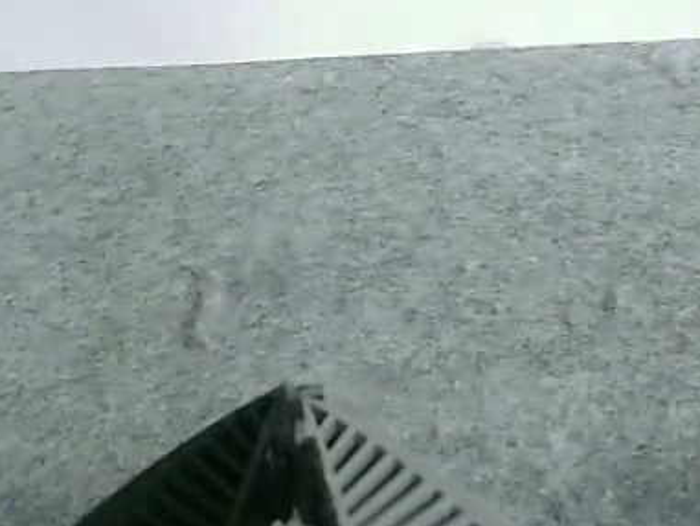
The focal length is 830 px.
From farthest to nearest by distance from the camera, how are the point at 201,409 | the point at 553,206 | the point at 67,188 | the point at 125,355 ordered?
the point at 67,188 > the point at 553,206 > the point at 125,355 > the point at 201,409

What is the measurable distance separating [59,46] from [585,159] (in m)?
0.292

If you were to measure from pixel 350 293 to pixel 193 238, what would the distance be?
75mm

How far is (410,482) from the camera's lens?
0.106 m

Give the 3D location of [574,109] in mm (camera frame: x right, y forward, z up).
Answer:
(105, 390, 72)

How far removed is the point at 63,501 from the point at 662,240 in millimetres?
227

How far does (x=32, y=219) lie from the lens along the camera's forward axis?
35.5 centimetres

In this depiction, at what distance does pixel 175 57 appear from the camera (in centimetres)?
45.9

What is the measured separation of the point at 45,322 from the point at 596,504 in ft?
0.657

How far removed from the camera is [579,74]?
0.414 meters

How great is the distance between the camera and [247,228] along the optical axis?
1.111 ft

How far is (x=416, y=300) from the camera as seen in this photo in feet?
0.973

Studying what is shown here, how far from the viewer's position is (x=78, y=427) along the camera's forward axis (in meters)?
0.263

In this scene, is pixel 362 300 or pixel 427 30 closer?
pixel 362 300

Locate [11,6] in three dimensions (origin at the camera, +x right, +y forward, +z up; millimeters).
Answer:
(-182, 448, 138)

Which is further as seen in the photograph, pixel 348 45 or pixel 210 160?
pixel 348 45

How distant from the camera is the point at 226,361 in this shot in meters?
0.280

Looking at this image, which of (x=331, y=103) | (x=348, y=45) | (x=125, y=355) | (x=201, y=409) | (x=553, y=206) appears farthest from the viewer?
(x=348, y=45)

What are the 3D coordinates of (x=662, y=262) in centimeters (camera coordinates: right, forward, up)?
(11.3, 30.3, 0.0)

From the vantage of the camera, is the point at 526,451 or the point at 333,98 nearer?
the point at 526,451

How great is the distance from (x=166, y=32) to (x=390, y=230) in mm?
202

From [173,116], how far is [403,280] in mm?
172

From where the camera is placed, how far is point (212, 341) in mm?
289
